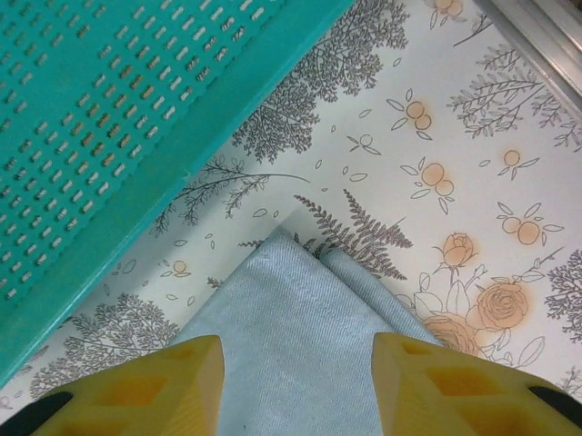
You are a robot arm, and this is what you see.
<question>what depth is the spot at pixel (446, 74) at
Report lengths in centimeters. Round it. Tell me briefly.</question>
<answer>The depth is 19 centimetres.</answer>
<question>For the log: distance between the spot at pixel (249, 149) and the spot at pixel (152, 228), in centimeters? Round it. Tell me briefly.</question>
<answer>I get 8 centimetres.</answer>
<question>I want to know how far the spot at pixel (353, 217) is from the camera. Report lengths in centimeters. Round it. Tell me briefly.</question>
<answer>Around 20 centimetres.</answer>
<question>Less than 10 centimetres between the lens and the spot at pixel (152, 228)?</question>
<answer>no</answer>
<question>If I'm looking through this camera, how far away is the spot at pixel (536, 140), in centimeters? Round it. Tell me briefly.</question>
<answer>It's about 19 centimetres away.</answer>
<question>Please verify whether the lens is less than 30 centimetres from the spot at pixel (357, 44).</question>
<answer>yes</answer>
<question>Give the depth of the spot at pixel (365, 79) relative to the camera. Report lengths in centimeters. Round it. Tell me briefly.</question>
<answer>Roughly 20 centimetres.</answer>
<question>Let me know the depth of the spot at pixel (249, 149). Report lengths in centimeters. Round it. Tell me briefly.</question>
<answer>21 centimetres, roughly.</answer>
